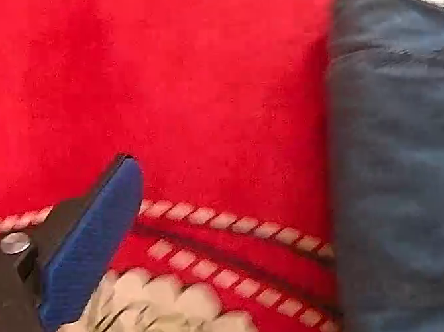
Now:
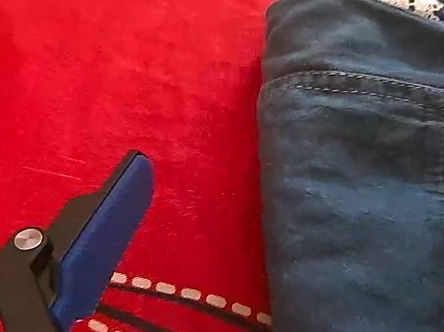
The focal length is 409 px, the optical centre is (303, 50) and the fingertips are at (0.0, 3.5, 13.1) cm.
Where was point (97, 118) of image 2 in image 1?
[182, 78]
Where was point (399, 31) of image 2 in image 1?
[441, 24]
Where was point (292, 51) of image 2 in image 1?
[359, 33]
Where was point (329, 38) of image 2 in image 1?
[388, 24]
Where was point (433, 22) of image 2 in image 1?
out of view
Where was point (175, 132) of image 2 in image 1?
[252, 94]
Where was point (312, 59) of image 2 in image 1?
[375, 40]
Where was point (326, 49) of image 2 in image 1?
[385, 33]
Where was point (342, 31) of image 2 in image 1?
[398, 20]
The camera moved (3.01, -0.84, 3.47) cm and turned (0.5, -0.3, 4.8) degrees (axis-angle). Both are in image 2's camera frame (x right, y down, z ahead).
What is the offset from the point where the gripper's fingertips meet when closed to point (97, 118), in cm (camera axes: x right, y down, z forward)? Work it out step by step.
In image 1: (182, 78)
Lens distortion: too large to triangulate
Depth by eye ≈ 15.0 cm
Right of the camera ≈ -8.4 cm
Down from the camera ≈ 2.8 cm
From the fingertips = (right, down, depth) - fingertips = (-8.4, 2.8, 15.0) - (0.0, 3.5, 13.1) = (-8.4, -0.7, 1.9) cm
Between the fingers? no
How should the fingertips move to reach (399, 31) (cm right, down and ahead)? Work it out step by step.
In image 1: (441, 24)
Lens distortion: too large to triangulate
Depth by eye ≈ 15.0 cm
Right of the camera = (x - centre x) × depth / focal length = (399 - 303) × 15.0 / 409 = 3.5 cm
Down from the camera = (y - centre y) × depth / focal length = (31 - 50) × 15.0 / 409 = -0.7 cm
From the fingertips = (right, down, depth) - fingertips = (3.5, -0.7, 15.0) - (0.0, 3.5, 13.1) = (3.5, -4.2, 1.9) cm
Between the fingers? no
